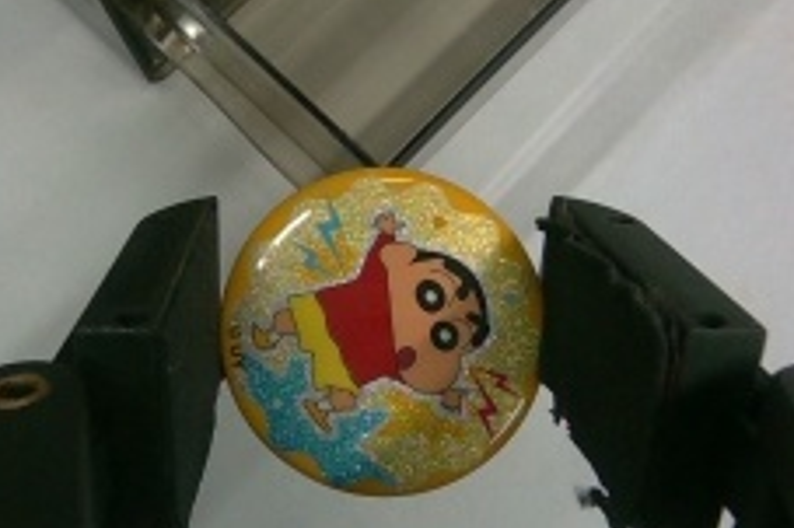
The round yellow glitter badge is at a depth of 8.9 cm.
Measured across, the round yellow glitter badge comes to 3.7 cm.
